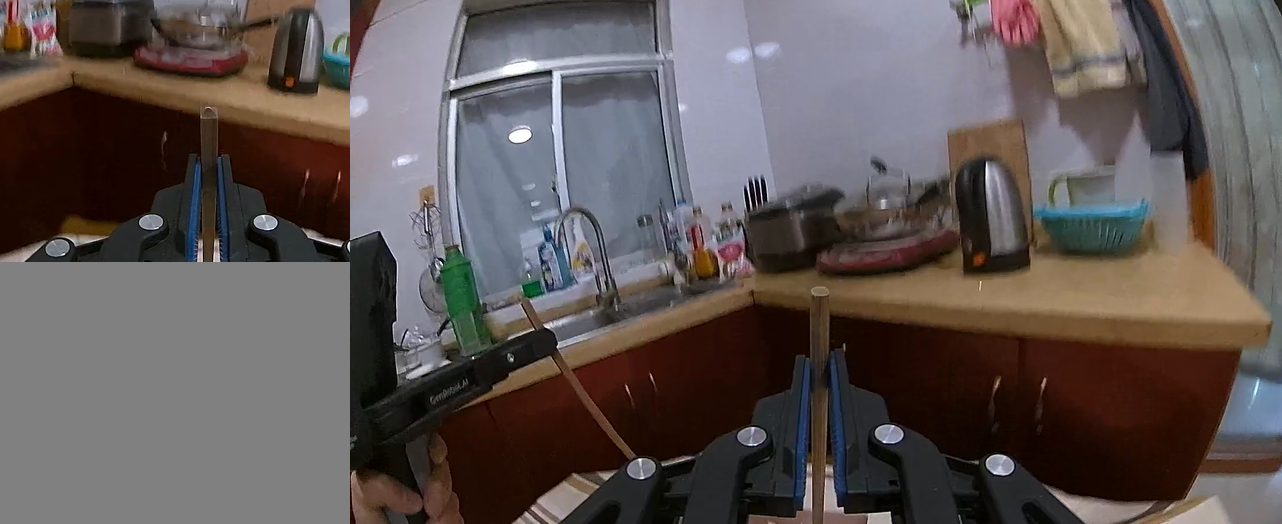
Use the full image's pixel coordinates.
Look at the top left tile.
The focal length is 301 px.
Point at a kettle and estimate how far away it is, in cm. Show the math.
Location: (297, 49)
Edges: (291, 91), (304, 7)
Size in pixels = √((304 − 291)² + (91 − 7)²) = 85 px
Physical size ≈ 22.1 cm
Distance from the camera = focal length × physical size / size in pixels = 301 × 22.1 / 85 = 78.3 cm
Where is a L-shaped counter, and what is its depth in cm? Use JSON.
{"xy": [307, 107], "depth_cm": 68.1}
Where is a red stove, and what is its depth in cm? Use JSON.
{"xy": [190, 59], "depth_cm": 83.5}
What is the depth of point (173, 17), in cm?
86.8
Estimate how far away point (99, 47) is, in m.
0.922
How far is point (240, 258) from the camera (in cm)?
7.2
